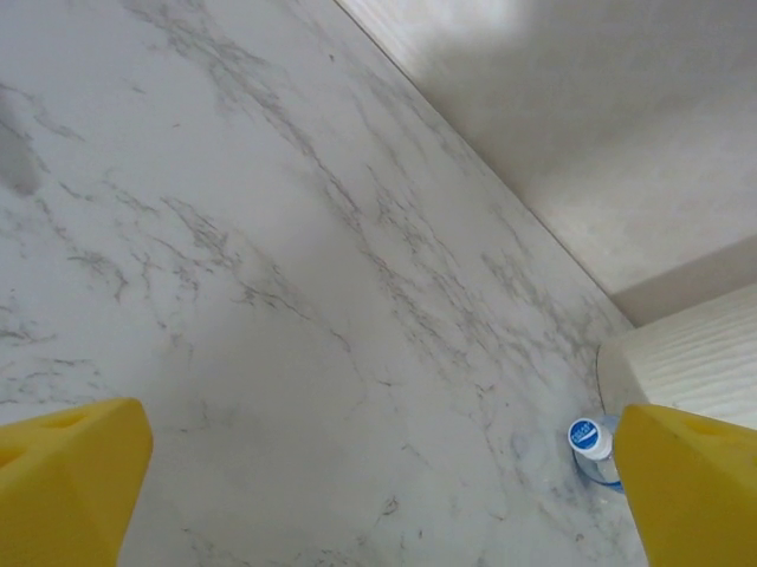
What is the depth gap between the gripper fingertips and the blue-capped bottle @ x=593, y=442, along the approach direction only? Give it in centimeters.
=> 20 centimeters
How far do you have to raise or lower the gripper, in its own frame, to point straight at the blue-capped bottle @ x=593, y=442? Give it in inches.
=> 9 inches down
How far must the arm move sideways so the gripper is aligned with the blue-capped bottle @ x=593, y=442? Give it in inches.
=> 7 inches to the right
